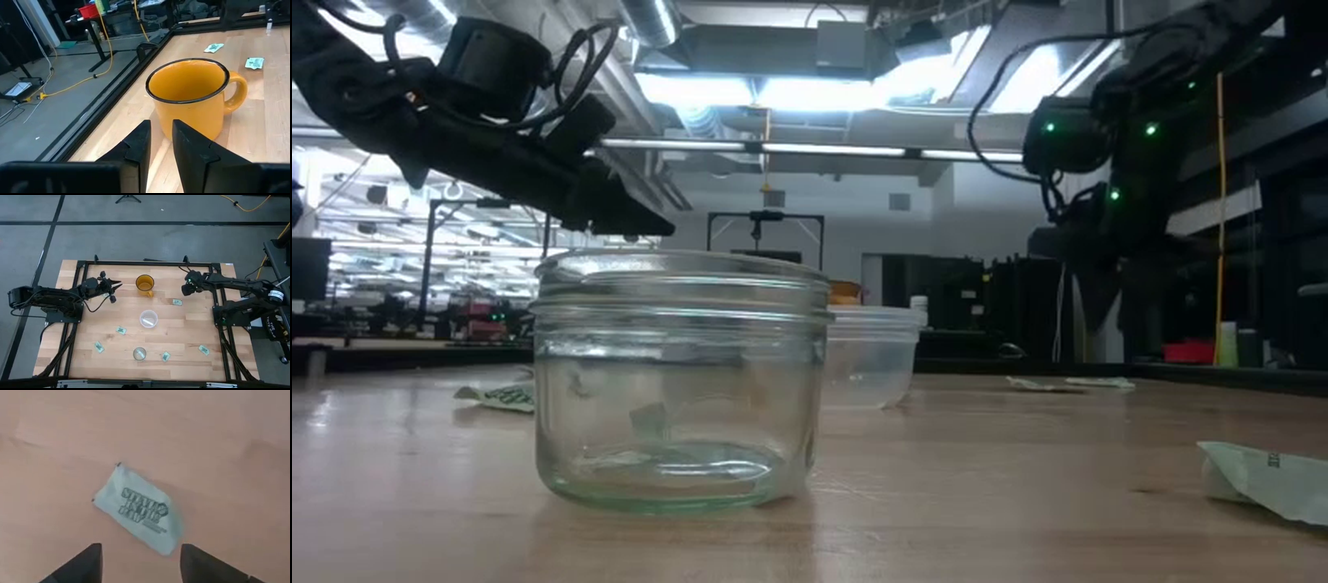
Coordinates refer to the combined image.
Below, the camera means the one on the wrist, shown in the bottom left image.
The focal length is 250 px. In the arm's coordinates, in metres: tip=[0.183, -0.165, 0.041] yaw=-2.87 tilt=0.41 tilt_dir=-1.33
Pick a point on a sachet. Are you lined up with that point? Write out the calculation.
Sachet: pixel (140, 511)
Going straight down, the gripper lands at: (132, 550)
Error right in the picture: about 0.005 m
Error up in the picture: about 0.027 m
Picture right, in the arm's axes = (cos(yaw), sin(yaw)) = (cos(-2.87), sin(-2.87)) = (-0.963, -0.268)
Picture up, in the arm's axes = (-sin(yaw), cos(yaw)) = (0.268, -0.963)
Move = error right * picture right + error up * picture up = 0.005 * (-0.963, -0.268) + 0.027 * (0.268, -0.963) = (0.002, -0.027) m
New position = tip + move = (0.183, -0.165) + (0.002, -0.027) = (0.185, -0.192) m
Length of the move = sqrt(0.002^2 + (-0.027)^2) = 0.027 m
Lined up (within 0.02 m)? 0.027 >= 0.02, so no
